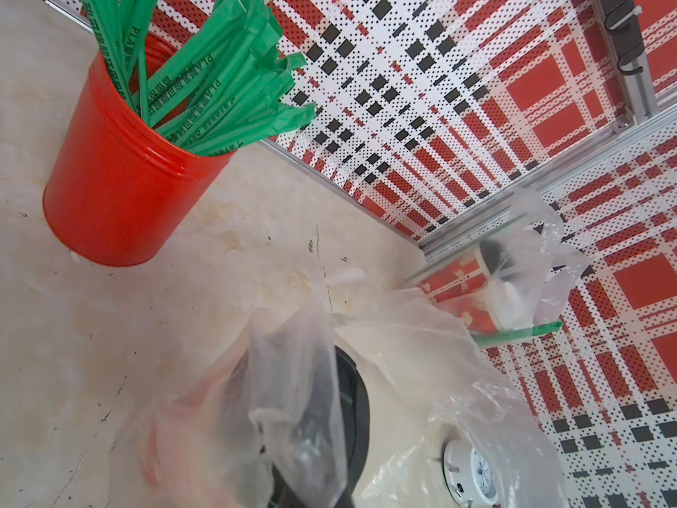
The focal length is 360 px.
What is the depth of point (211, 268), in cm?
39.8
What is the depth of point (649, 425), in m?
0.533
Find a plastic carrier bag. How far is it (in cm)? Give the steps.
Pixel: (531, 267)
Edges: (477, 243), (561, 312)
Size in pixels = √((561 - 477)² + (312 - 243)²) = 109 px
Physical size ≈ 15.6 cm
Distance = focal length × physical size / size in pixels = 360 × 15.6 / 109 = 51.5 cm
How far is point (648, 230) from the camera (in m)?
0.599
